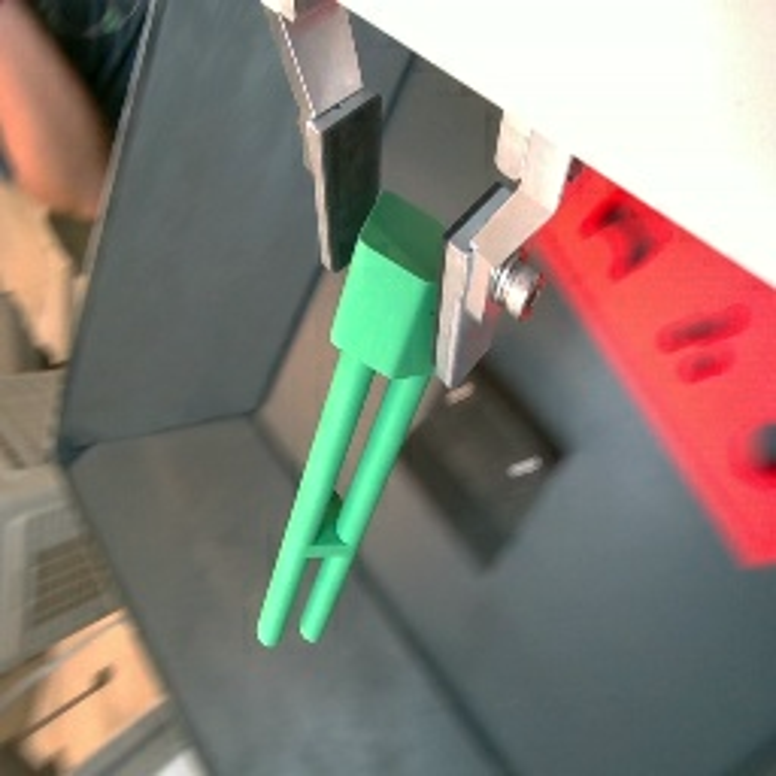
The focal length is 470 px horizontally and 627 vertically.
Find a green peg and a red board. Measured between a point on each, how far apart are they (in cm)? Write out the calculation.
Green peg: at (389, 304), depth ~ 12.6 cm
Red board: at (692, 331), depth ~ 32.0 cm
Offset in the image plane ~ 21.2 cm
Depth offset = 32.0 - 12.6 = 19.4 cm
Total distance = sqrt(offset in the image plane**2 + depth offset**2) = sqrt(21.2**2 + 19.4**2) = 28.7 cm
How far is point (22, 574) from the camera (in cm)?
91.5
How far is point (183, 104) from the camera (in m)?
0.44
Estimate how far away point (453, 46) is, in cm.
7.9
